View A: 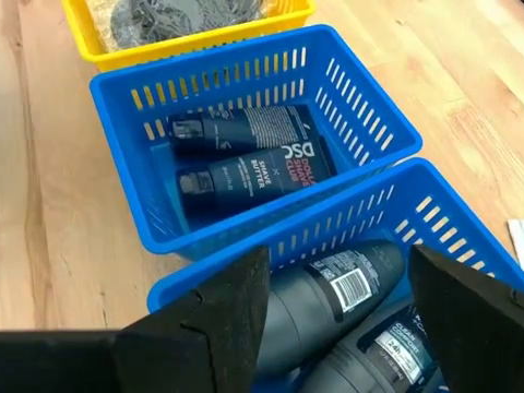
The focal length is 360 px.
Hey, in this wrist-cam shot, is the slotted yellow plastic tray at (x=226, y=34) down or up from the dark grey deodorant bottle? Up
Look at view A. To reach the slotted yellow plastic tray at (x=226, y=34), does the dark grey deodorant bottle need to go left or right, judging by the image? Left
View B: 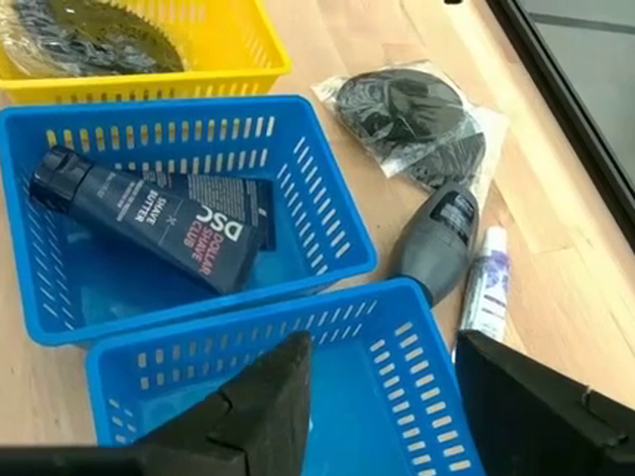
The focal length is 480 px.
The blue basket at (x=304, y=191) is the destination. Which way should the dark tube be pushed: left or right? Right
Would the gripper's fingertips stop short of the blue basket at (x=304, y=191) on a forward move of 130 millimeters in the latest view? Yes
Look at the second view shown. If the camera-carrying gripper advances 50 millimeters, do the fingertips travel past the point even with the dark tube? No
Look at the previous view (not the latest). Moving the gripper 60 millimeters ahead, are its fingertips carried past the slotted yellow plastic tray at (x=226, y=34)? No
